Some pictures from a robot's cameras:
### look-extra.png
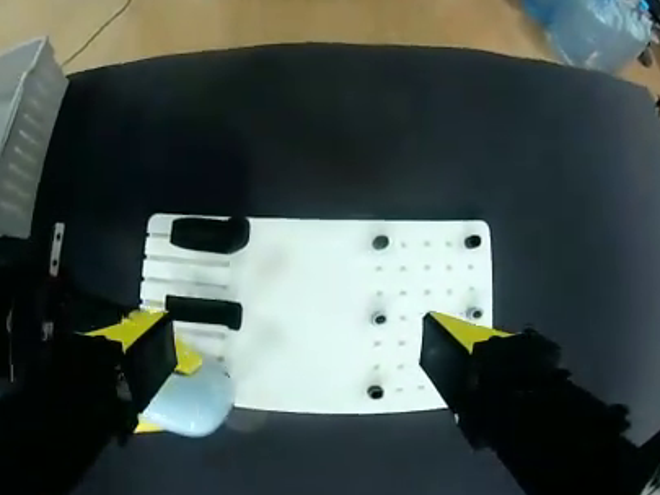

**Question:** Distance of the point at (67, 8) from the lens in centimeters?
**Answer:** Approx. 125.8 cm.

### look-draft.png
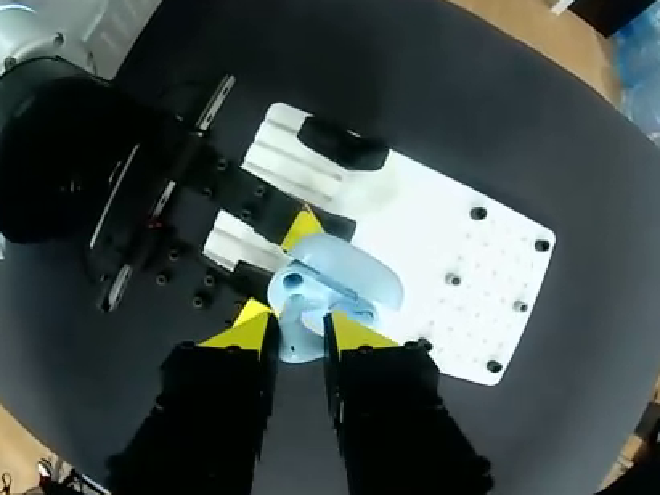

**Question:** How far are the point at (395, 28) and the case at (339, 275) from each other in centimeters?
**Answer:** Approx. 27.2 cm.

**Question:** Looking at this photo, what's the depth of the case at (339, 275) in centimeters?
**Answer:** Approx. 12.4 cm.

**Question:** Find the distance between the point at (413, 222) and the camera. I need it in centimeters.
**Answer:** Approx. 27.3 cm.

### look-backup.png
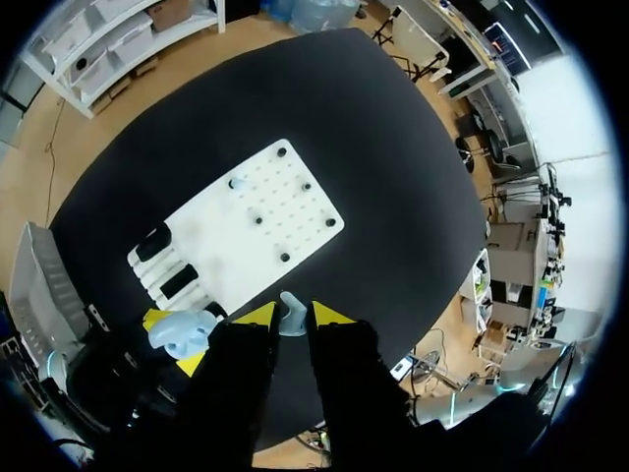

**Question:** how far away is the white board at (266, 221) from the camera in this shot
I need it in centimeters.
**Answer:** Approx. 27.6 cm.

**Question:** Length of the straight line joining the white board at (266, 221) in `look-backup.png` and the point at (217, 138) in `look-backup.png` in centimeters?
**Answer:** Approx. 14.4 cm.

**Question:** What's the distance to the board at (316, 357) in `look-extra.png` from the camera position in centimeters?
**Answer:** Approx. 26.0 cm.

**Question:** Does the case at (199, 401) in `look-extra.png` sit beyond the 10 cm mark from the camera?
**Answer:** Yes.

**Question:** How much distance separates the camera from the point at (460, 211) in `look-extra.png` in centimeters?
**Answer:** Approx. 28.8 cm.

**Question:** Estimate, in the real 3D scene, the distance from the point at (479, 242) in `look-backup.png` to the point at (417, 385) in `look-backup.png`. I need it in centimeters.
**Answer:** Approx. 184.3 cm.

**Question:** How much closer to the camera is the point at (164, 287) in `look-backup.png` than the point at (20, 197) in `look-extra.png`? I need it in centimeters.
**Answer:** 3.9 cm.

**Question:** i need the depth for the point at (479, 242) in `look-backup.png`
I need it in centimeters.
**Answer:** Approx. 41.1 cm.

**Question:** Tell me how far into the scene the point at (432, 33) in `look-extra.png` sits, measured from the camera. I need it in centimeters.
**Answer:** Approx. 119.4 cm.

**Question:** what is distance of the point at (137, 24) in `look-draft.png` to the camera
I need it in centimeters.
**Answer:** Approx. 24.6 cm.

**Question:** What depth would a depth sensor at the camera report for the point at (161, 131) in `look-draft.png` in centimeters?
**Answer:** Approx. 13.1 cm.

